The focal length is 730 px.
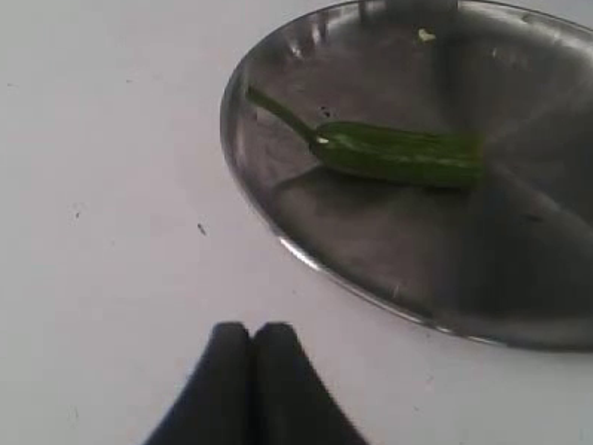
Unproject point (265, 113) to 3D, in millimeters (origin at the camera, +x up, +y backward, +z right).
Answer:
(55, -371, -16)

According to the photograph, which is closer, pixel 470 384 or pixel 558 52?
pixel 470 384

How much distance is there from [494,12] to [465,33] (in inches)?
1.11

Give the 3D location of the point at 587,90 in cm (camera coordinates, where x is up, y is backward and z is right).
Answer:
(7.3, -41.6, 16.0)

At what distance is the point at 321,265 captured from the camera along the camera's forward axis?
29.4cm

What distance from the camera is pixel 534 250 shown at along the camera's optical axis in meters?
0.32

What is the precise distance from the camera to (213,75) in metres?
0.40

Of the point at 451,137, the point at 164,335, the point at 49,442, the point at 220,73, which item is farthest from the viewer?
the point at 220,73

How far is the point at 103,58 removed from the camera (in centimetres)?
39.7

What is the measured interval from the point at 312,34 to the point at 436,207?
15.0 cm

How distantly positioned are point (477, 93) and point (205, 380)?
33.9cm

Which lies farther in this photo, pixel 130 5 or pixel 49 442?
pixel 130 5

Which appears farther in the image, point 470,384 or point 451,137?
point 451,137

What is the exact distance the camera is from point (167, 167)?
33.4 cm

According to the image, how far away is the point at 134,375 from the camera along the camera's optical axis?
25.1 centimetres

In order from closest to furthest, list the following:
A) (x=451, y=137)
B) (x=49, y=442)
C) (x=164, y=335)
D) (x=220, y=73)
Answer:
(x=49, y=442) < (x=164, y=335) < (x=451, y=137) < (x=220, y=73)

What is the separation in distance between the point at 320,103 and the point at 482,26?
13.8 centimetres

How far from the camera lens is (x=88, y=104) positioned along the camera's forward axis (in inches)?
14.32

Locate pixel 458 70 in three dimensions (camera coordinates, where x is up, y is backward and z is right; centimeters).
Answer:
(8.6, -42.0, 9.1)

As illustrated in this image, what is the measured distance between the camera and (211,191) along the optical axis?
325 millimetres

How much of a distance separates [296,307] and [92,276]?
8.0cm

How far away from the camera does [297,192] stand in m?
0.33

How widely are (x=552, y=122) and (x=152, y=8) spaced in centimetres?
24.3
